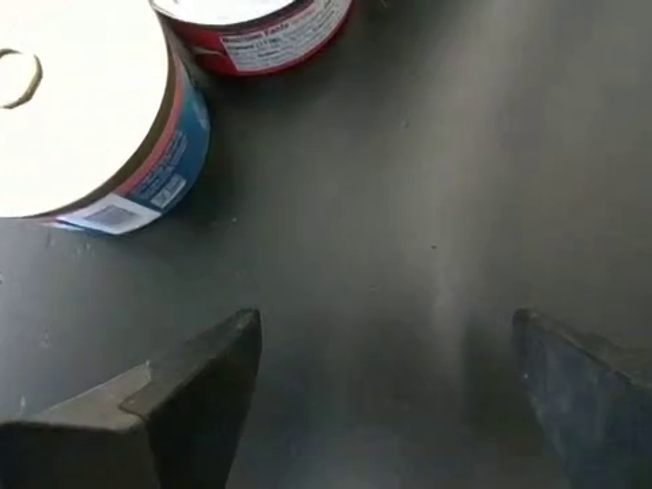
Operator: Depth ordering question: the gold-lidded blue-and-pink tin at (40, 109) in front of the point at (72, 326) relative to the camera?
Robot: Yes.
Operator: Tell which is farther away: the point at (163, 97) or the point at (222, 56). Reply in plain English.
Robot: The point at (222, 56), by depth.
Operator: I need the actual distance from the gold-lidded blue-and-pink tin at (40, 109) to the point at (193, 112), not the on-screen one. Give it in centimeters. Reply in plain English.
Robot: Straight line: 4.3 cm.
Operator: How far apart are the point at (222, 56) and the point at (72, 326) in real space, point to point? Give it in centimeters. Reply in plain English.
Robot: Estimated: 11.3 cm.
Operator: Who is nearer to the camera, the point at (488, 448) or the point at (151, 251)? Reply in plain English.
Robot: The point at (488, 448), it seems.
